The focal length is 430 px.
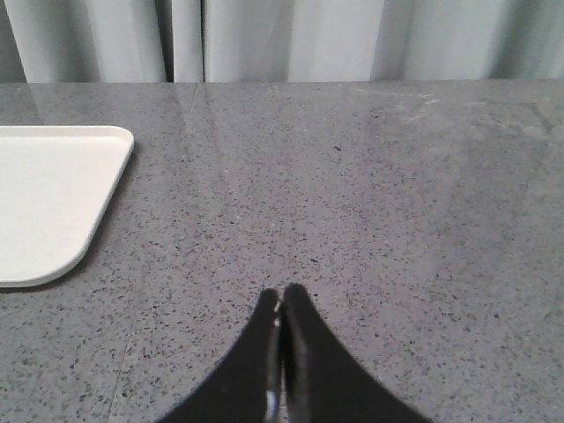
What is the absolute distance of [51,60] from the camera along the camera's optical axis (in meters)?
0.592

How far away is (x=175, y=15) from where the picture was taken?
563 millimetres

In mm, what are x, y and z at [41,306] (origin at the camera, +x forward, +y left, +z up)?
(290, 157, -69)

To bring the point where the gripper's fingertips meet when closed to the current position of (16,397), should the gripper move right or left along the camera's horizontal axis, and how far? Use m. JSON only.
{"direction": "left", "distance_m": 0.147}

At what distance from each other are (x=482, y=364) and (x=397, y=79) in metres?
0.484

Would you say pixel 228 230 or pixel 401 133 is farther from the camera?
pixel 401 133

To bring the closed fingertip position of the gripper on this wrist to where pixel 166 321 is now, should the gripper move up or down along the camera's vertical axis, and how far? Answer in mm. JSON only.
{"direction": "down", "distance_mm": 46}

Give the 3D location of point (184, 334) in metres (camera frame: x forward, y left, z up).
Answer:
(0.274, 0.059, -0.084)

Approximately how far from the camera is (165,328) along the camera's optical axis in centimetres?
27.7

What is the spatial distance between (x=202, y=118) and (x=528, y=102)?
0.429 meters

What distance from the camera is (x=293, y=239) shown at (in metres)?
0.349

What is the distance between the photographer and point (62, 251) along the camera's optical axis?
1.077 feet

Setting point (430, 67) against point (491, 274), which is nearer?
point (491, 274)

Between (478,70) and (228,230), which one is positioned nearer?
(228,230)

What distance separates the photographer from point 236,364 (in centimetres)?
7.7

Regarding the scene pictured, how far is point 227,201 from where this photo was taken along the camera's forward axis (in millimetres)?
388

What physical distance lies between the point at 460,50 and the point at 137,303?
566 mm

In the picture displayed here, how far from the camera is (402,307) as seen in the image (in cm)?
29.4

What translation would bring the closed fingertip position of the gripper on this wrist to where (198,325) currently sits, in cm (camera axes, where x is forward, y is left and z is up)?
(16.3, 5.5, -4.8)

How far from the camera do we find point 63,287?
0.303m

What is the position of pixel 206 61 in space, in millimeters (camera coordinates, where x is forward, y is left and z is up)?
(606, 101, 195)

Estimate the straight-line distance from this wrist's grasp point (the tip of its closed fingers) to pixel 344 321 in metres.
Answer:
0.178

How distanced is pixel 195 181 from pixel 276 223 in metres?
0.099

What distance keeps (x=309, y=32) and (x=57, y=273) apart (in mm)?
456

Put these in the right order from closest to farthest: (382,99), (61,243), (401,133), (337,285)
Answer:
(337,285)
(61,243)
(401,133)
(382,99)

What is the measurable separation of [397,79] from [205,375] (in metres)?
0.536

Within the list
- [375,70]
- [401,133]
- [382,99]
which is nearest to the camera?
[401,133]
